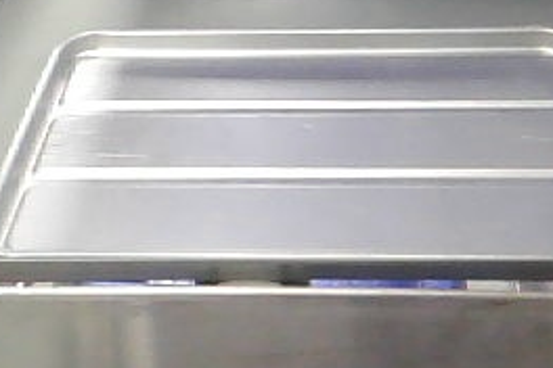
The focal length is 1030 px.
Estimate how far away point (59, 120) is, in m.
0.43
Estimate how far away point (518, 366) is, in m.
0.34
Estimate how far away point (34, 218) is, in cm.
37.8
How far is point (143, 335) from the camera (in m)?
0.33
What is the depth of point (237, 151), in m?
0.41
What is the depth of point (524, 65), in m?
0.45
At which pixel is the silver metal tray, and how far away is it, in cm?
(164, 101), 43.9 cm
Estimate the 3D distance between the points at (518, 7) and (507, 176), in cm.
13.5
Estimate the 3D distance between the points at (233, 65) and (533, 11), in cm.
14.7
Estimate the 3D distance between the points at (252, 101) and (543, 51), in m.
0.13
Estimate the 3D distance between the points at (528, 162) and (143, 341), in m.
0.16
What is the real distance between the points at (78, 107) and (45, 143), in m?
0.03
